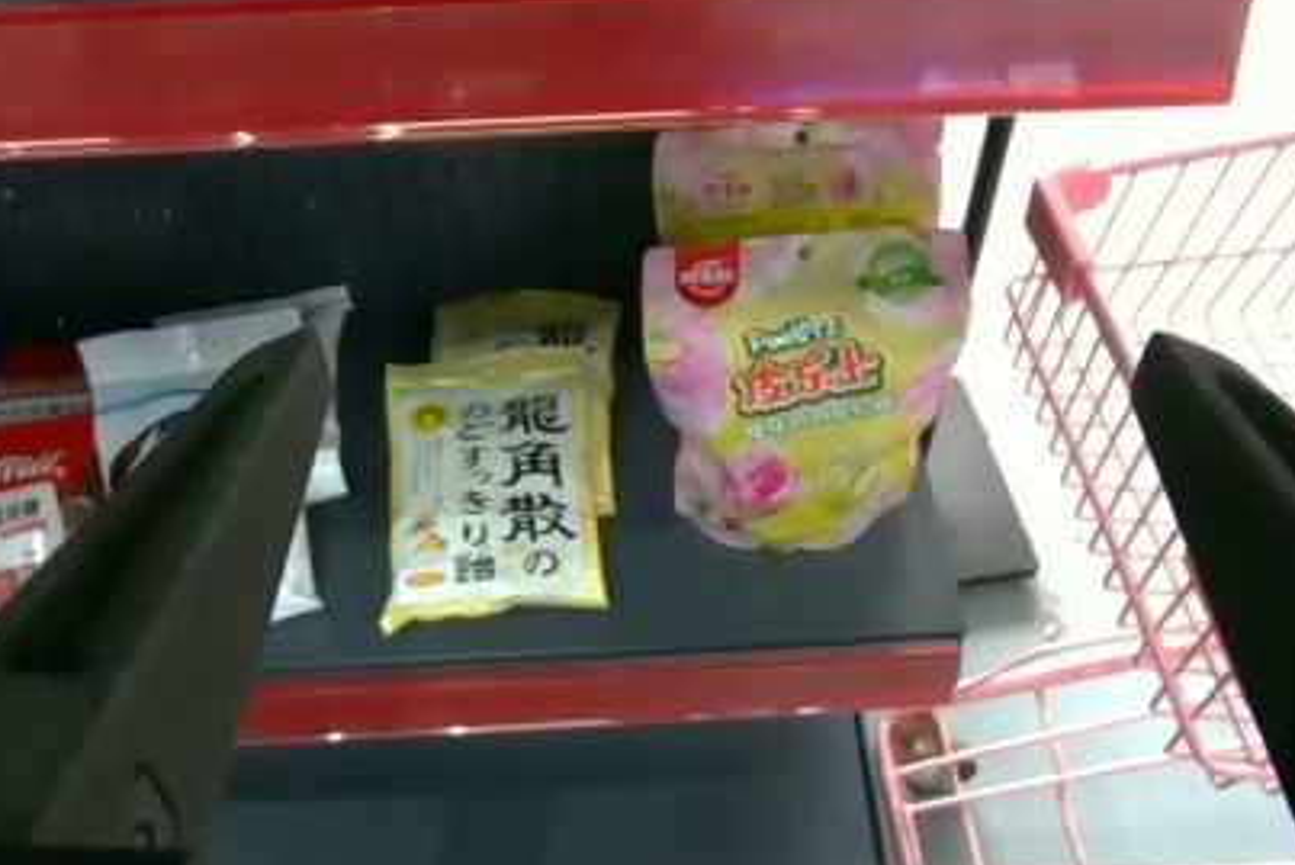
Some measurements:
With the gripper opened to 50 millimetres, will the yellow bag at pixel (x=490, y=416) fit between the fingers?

No

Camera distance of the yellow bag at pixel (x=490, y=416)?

About 67.7 centimetres from the camera.

